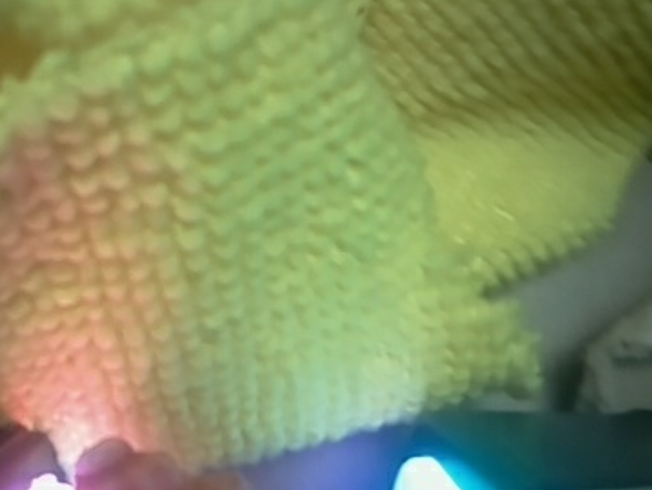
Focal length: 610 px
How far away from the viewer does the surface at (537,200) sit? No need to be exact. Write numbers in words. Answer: eight centimetres
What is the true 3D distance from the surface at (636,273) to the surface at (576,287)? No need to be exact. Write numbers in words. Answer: one centimetre
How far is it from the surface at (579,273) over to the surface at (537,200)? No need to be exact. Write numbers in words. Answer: one centimetre
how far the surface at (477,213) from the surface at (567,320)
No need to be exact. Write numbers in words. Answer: two centimetres
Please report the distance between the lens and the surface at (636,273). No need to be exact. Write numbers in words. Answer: eight centimetres
